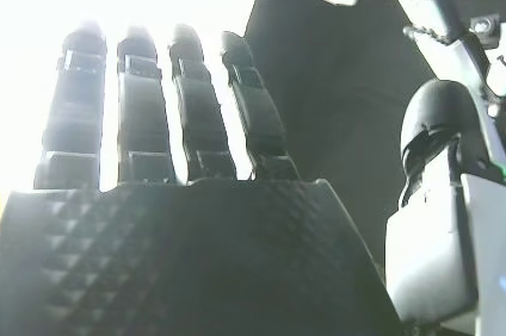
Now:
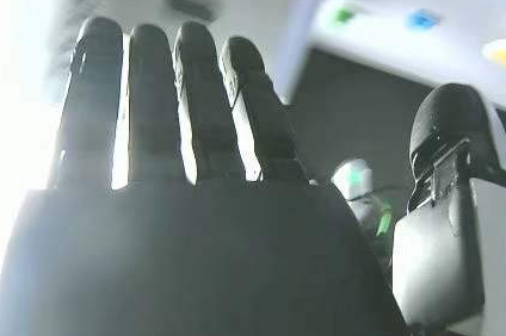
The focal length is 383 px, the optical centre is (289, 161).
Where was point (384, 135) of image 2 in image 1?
out of view
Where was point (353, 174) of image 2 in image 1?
out of view
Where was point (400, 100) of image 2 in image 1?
out of view
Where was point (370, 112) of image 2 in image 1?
out of view
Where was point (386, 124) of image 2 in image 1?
out of view
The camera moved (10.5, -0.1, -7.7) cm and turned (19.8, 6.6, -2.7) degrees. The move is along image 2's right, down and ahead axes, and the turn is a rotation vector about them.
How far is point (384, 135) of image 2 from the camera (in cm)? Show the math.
Match in image 1: out of view, so can't triangulate
Estimated depth ≈ 98.5 cm
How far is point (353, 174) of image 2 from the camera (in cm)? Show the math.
Match in image 1: out of view, so can't triangulate
Estimated depth ≈ 44.2 cm
